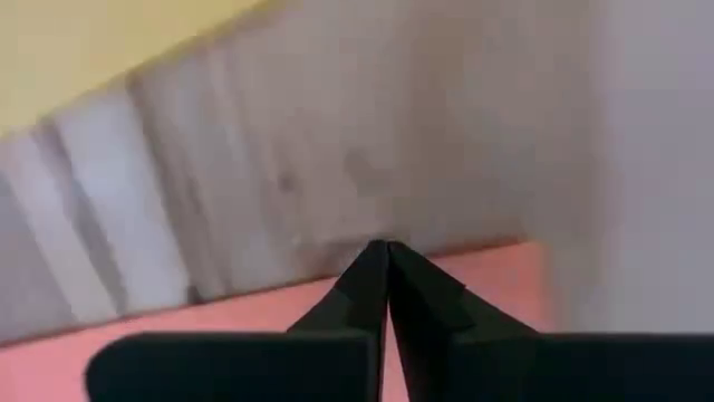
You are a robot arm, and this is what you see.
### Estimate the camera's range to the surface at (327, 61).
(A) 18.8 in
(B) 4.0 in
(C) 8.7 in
(B) 4.0 in

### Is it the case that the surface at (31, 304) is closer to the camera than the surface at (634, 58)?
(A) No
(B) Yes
(A) No

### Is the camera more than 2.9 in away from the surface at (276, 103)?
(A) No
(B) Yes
(B) Yes

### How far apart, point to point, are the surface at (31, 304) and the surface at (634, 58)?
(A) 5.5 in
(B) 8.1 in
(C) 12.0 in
(B) 8.1 in

